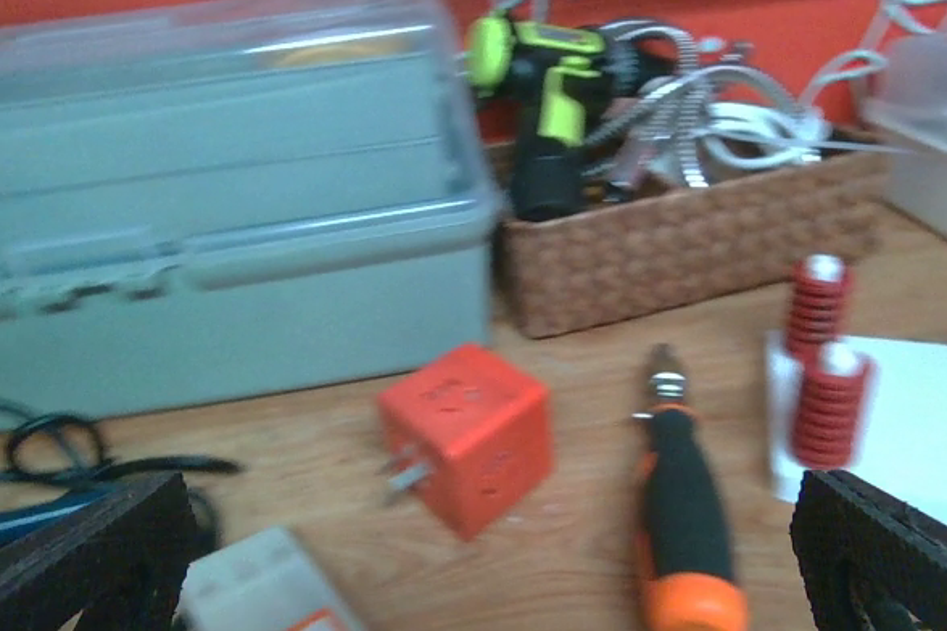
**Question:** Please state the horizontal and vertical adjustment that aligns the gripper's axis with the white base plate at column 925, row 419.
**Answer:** 21.1 cm to the right, 12.0 cm down

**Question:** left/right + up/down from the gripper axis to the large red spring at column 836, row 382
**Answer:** 14.5 cm to the right, 8.0 cm down

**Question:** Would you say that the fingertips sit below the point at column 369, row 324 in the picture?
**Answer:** Yes

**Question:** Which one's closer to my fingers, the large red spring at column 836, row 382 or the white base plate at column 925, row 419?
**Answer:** The large red spring

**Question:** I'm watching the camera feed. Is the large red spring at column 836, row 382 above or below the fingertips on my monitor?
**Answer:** Above

